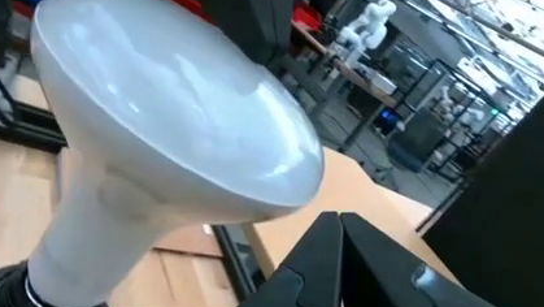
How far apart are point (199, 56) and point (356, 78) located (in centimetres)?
343.1

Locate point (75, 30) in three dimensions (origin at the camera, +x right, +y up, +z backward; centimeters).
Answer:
(-5.0, 3.2, -11.0)

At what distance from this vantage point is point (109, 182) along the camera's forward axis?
0.123 m

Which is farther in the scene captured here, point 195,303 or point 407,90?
point 407,90

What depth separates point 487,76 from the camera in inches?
183.19

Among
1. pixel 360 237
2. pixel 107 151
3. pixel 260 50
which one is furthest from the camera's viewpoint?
pixel 260 50

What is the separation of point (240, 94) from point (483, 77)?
206.43 inches

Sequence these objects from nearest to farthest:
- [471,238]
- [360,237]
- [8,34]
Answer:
1. [360,237]
2. [8,34]
3. [471,238]

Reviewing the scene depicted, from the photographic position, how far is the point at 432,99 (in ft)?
15.730

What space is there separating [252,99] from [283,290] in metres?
0.071

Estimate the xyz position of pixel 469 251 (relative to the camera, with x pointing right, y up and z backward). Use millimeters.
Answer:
(584, -290, -1192)

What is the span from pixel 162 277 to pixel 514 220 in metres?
1.012

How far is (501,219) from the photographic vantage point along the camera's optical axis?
1.148 metres

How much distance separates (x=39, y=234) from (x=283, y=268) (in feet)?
1.527

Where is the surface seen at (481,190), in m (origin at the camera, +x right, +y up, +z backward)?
(0.637, -0.113, -1.226)

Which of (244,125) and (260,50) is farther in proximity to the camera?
(260,50)

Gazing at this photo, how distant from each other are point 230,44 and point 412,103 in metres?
5.013

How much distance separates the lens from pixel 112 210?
0.133m

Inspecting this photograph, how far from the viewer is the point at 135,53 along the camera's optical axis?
112mm

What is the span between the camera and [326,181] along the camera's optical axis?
3.691ft

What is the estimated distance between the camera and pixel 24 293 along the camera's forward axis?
0.156m

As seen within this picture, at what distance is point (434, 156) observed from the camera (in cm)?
482.3

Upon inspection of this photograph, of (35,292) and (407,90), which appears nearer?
(35,292)
